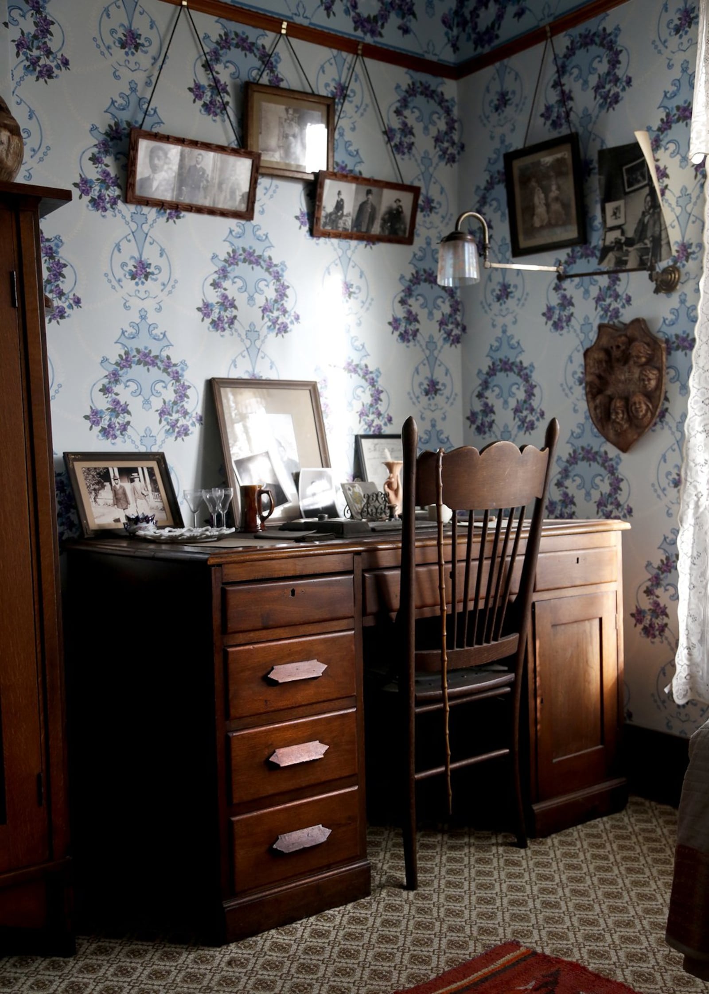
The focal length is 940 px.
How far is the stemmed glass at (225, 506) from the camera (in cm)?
270.1
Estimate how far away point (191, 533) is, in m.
2.467
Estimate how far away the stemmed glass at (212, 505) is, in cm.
267.2
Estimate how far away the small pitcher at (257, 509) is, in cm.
266.4
